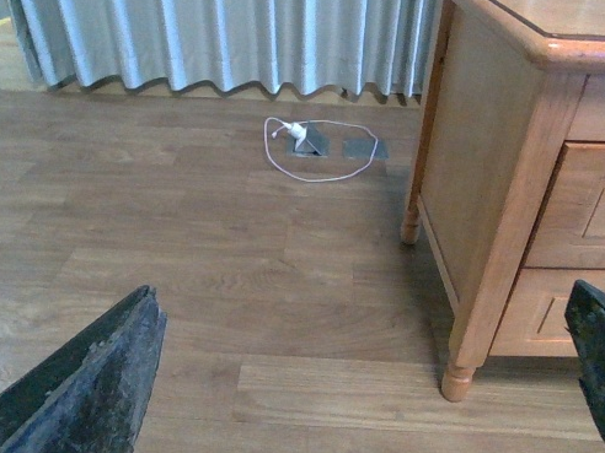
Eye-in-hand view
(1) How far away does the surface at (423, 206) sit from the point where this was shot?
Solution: It's 0.873 meters away.
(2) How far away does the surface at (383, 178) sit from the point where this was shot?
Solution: It's 1.213 meters away.
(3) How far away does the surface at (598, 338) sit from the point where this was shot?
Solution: It's 0.088 meters away.
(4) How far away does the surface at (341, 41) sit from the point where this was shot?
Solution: It's 1.485 meters away.
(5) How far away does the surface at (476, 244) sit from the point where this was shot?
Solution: It's 0.565 meters away.
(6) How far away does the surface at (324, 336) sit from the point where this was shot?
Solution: It's 0.803 meters away.
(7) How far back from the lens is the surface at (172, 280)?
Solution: 0.904 meters from the camera.
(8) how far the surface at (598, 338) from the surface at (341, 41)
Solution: Approximately 1.519 meters.
